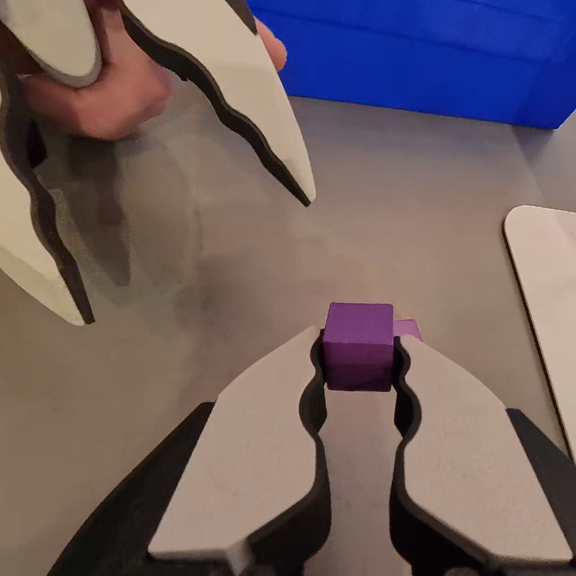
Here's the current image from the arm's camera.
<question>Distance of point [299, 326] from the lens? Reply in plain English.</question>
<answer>The distance from the camera to point [299, 326] is 20.9 cm.</answer>
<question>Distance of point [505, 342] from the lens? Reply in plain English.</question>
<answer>The distance from the camera to point [505, 342] is 21.8 cm.</answer>
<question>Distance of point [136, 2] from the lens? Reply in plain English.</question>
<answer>The distance from the camera to point [136, 2] is 15.3 cm.</answer>
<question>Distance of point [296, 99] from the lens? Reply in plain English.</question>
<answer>The distance from the camera to point [296, 99] is 31.4 cm.</answer>
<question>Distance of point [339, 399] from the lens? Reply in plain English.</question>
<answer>The distance from the camera to point [339, 399] is 18.8 cm.</answer>
